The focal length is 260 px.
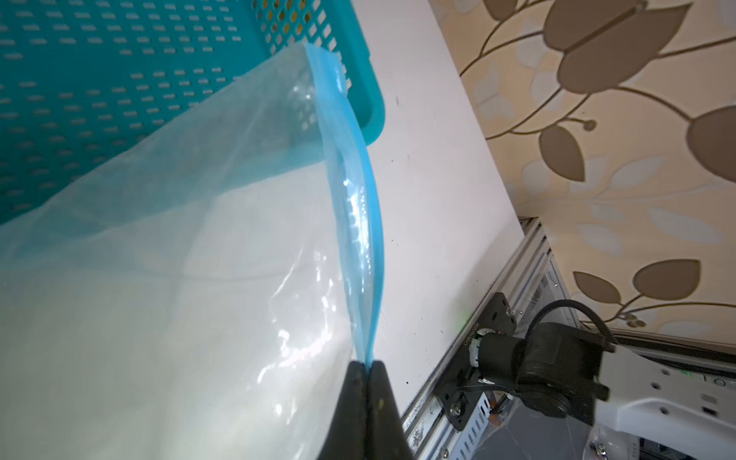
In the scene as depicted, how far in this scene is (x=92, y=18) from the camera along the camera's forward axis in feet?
0.643

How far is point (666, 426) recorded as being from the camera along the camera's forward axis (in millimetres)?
223

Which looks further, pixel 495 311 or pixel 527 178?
pixel 527 178

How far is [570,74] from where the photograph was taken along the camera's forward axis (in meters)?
0.410

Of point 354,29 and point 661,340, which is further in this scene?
point 661,340

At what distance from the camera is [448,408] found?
13.05 inches

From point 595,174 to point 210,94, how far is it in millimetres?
584

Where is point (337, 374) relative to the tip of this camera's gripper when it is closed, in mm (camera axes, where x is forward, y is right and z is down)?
(162, -30, 86)

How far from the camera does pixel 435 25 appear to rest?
429 mm

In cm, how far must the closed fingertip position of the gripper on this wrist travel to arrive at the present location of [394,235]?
24.0

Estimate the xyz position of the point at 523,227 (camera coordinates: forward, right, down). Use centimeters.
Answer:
(54.5, 33.3, -0.4)

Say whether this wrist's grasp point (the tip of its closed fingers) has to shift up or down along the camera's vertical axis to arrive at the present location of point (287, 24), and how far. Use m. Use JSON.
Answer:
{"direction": "up", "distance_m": 0.226}

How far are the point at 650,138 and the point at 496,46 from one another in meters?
0.273

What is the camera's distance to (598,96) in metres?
0.399

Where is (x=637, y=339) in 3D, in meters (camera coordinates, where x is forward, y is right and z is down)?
(0.517, 0.547, 0.209)

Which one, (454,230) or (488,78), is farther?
(488,78)

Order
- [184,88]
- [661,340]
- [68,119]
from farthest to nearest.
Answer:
[661,340]
[184,88]
[68,119]

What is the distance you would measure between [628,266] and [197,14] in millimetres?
733

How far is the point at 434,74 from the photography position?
1.348 feet

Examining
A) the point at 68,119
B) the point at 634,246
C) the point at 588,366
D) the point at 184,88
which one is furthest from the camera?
the point at 634,246

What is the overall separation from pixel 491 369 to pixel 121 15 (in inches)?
20.12

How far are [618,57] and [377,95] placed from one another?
0.409 meters

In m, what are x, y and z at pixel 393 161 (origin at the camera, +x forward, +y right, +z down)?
(0.343, 0.035, -0.085)

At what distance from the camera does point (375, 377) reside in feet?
0.272

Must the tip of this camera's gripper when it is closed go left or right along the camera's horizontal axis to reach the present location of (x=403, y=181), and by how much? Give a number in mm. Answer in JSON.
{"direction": "right", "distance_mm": 50}

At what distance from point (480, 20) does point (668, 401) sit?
54.8 centimetres

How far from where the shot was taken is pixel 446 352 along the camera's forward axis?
1.166 ft
